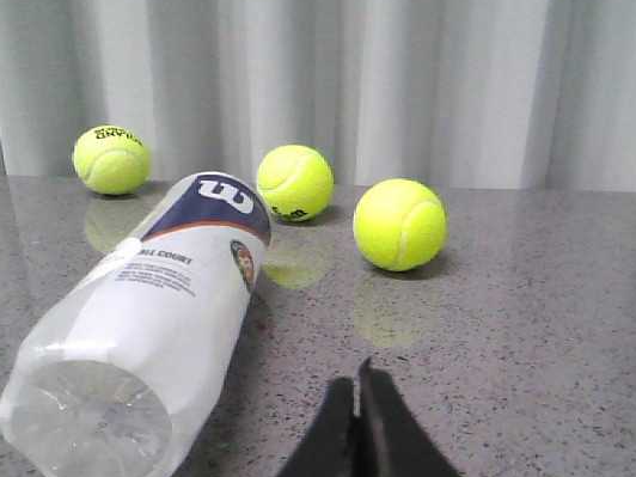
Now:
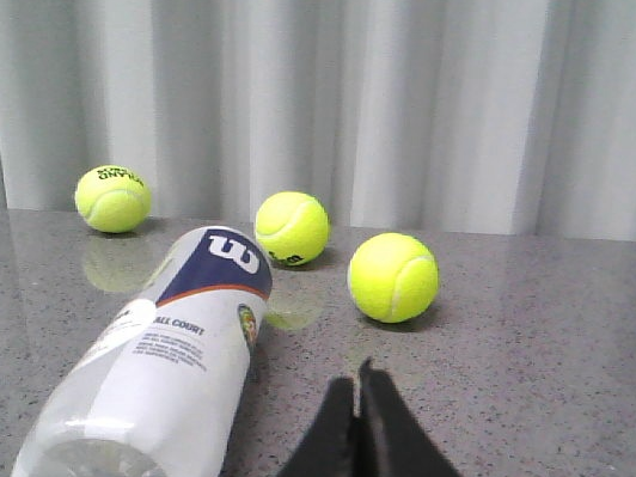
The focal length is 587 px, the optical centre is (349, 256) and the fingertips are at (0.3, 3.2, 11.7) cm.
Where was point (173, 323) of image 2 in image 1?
[158, 254]
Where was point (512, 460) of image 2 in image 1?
[527, 395]
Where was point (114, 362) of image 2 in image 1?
[94, 290]
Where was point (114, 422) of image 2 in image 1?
[94, 343]
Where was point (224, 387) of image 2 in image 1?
[217, 314]
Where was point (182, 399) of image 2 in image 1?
[168, 321]
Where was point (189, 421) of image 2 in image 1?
[178, 342]
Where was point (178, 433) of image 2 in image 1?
[166, 353]
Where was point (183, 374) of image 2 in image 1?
[169, 298]
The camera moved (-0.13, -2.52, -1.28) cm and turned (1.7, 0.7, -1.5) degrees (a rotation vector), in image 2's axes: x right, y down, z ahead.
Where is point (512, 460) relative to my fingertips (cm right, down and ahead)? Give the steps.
Same point in image 1: (527, 395)
Lens distortion: small
With the camera's turn undone = (527, 395) rotated by (-1.7, -0.7, 1.5) degrees = (517, 418)
Disparity in y = 418 − 460 = -42 px
Pixels from centre = 418 − 256 = 162 px
Depth = (focal length × move down − pixels from centre × move ahead) / disparity = (587 × (-2.52) − 162 × (-1.28)) / (-42) = (-1479.24 − (-207.36)) / (-42) = -1271.88 / (-42) = 30.3 cm
Right of the camera = (x − centre x) × depth / focal length = (512 − 349) × 30.3 / 587 = 8.4 cm
Down from the camera = (y − centre y) × depth / focal length = (460 − 256) × 30.3 / 587 = 10.5 cm
From the fingertips = (right, down, depth) − fingertips = (8.4, 10.5, 30.3) − (0.3, 3.2, 11.7) = (8.1, 7.3, 18.6) cm
Would closing now pinch that exact spot? no
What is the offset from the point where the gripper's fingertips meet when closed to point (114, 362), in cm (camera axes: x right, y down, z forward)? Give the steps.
Same point in image 1: (94, 290)
Lens distortion: small
With the camera's turn undone = (94, 290) rotated by (-1.7, -0.7, 1.5) degrees = (84, 301)
Disparity in y = 301 − 362 = -61 px
Pixels from centre = 301 − 256 = 45 px
Depth = (focal length × move down − pixels from centre × move ahead) / disparity = (587 × (-2.52) − 45 × (-1.28)) / (-61) = (-1479.24 − (-57.6)) / (-61) = -1421.64 / (-61) = 23.3 cm
Right of the camera = (x − centre x) × depth / focal length = (114 − 349) × 23.3 / 587 = -9.3 cm
Down from the camera = (y − centre y) × depth / focal length = (362 − 256) × 23.3 / 587 = 4.2 cm
From the fingertips = (right, down, depth) − fingertips = (-9.3, 4.2, 23.3) − (0.3, 3.2, 11.7) = (-9.6, 1.0, 11.6) cm
Would closing now pinch that exact spot? no
